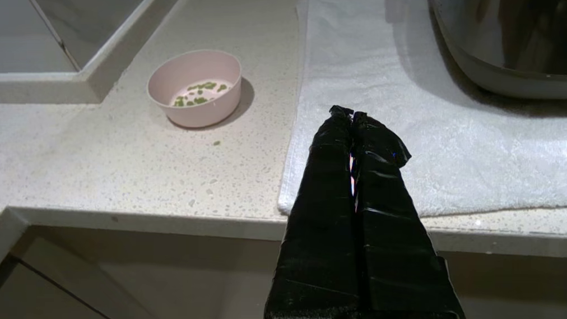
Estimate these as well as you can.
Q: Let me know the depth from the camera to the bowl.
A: 52.0 centimeters from the camera.
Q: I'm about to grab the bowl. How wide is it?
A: My estimate is 12.0 centimeters.
